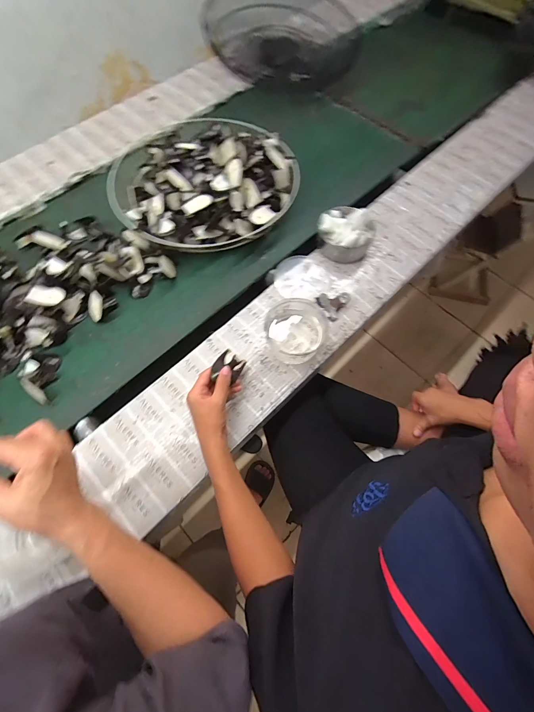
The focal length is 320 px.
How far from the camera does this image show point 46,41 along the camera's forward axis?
1.474m

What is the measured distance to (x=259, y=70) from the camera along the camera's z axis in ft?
3.516

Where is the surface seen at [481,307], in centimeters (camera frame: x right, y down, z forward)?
(121.0, -27.2, 178.6)

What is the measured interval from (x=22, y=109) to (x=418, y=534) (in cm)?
243.0

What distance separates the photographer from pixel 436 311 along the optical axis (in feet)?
5.618

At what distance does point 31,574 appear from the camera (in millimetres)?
460

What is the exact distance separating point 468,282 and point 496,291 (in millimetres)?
227

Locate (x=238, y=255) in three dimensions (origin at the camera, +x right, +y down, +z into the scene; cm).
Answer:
(-6.9, -24.0, 75.4)

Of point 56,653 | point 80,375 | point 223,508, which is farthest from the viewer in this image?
point 80,375

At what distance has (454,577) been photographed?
165 mm

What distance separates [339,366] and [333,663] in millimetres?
1358

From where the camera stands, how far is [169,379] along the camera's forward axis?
608mm

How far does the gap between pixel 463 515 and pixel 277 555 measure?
1.022ft

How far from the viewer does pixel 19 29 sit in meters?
1.418

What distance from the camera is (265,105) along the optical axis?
3.132 ft

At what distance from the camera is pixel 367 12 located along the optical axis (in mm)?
1180

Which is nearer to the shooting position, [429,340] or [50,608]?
[50,608]

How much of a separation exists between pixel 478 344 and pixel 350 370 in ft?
2.226

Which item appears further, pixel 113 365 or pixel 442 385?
pixel 442 385

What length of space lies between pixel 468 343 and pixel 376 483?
5.610ft

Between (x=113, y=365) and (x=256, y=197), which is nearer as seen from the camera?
(x=113, y=365)

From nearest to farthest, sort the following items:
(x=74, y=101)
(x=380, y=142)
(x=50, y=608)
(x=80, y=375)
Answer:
(x=50, y=608), (x=80, y=375), (x=380, y=142), (x=74, y=101)

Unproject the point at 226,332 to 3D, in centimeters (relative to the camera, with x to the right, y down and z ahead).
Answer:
(-8.2, -4.8, 64.2)
